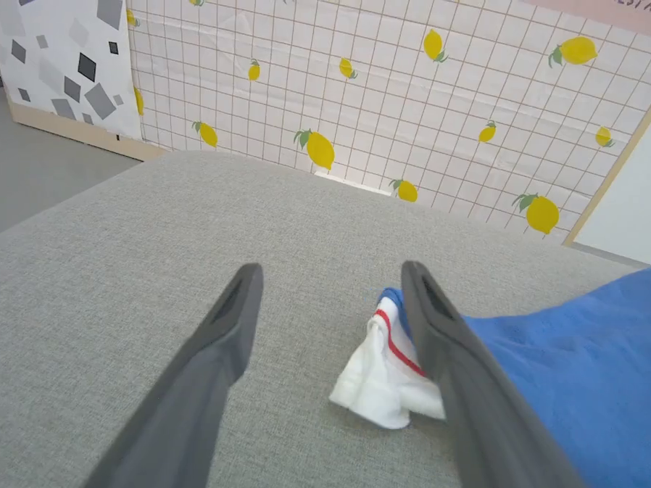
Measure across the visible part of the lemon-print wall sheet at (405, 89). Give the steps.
Real span ~ 121.8 cm
Edge pixels: (134, 23), (627, 143)
Span in the image = sqrt((627 - 134)**2 + (143 - 23)**2) = 507 px
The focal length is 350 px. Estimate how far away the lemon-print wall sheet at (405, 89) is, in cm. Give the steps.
Depth = focal length * real span / span in the image = 350 * 121.8 / 507 = 84.1 cm
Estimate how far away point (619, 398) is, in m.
0.205
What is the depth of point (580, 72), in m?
0.703
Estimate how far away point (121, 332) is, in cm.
22.0
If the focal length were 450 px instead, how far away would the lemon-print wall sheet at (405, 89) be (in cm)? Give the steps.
Depth = focal length * real span / span in the image = 450 * 121.8 / 507 = 108.1 cm
